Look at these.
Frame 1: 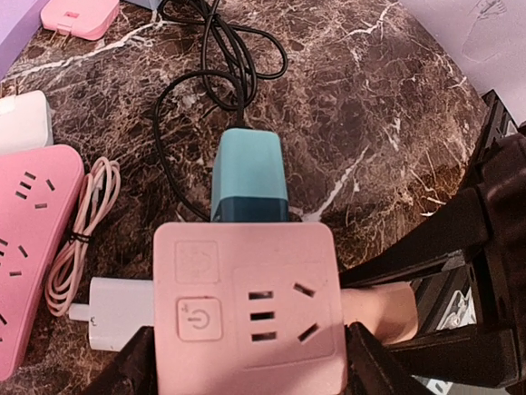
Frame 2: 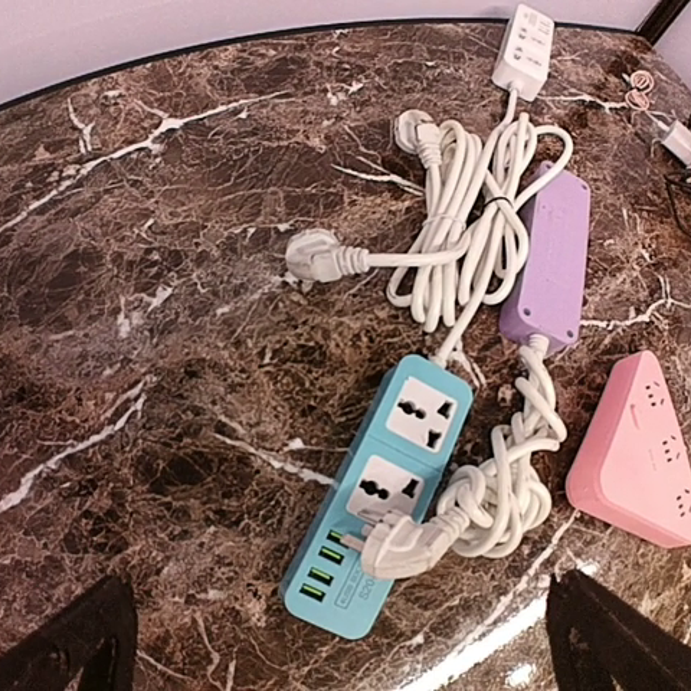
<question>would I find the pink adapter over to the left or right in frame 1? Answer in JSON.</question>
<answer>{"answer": "left"}</answer>
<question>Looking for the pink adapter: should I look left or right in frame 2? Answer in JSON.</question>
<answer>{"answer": "right"}</answer>
